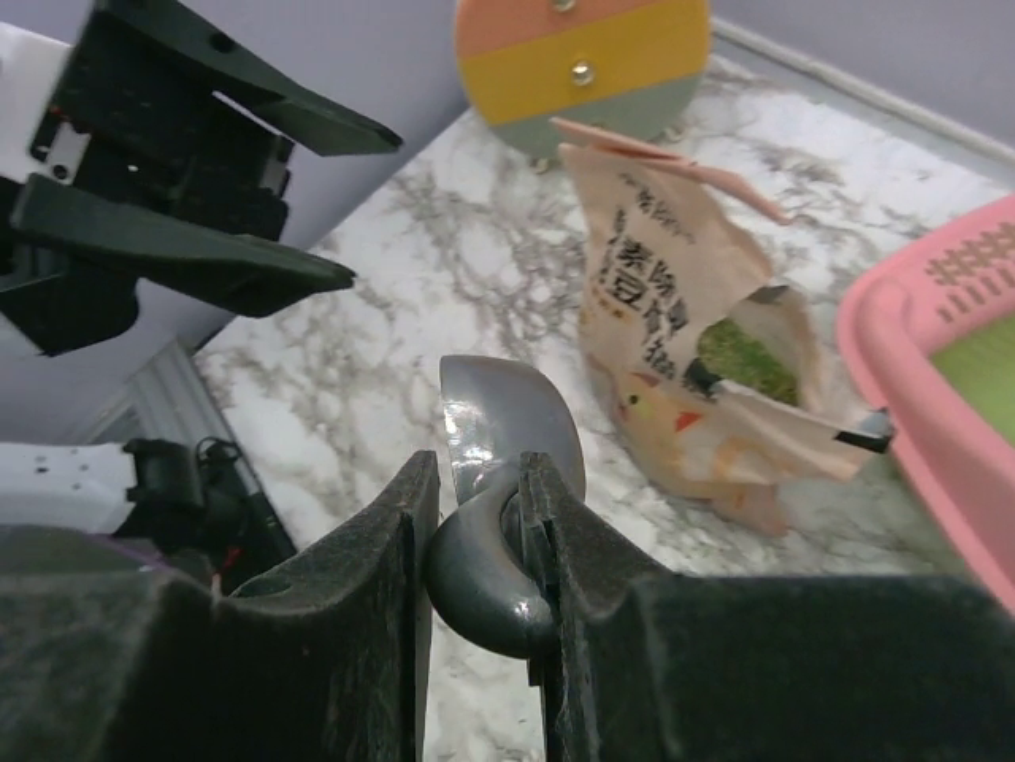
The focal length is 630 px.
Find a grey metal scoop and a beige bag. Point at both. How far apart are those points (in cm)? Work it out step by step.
Grey metal scoop: pixel (505, 411), depth ≈ 19.0 cm
Beige bag: pixel (671, 269), depth ≈ 37.6 cm
Difference across the image ≈ 12.5 cm
Depth difference = 37.6 - 19.0 = 18.6 cm
Straight-line distance = sqrt(difference across the image^2 + depth difference^2) = sqrt(12.5^2 + 18.6^2) = 22.4 cm
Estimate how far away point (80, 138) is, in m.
0.24
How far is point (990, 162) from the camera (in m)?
0.56
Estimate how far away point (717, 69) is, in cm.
69.9
